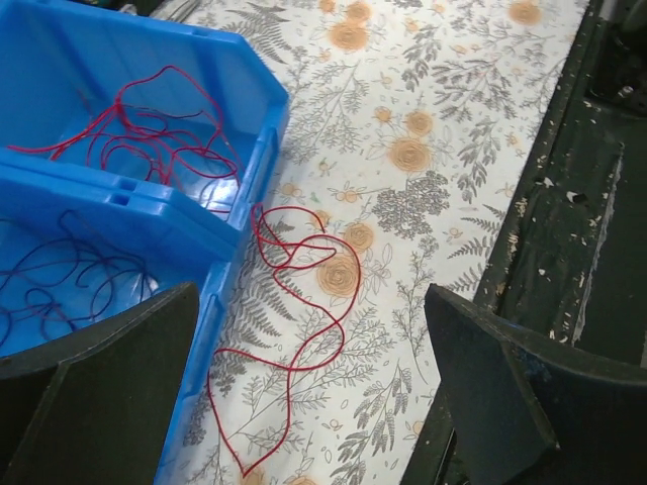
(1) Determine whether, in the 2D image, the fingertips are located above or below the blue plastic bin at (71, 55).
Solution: below
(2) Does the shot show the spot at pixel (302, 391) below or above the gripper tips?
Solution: below
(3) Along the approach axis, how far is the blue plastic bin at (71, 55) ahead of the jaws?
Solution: 0.280 m
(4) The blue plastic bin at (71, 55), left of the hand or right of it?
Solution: left
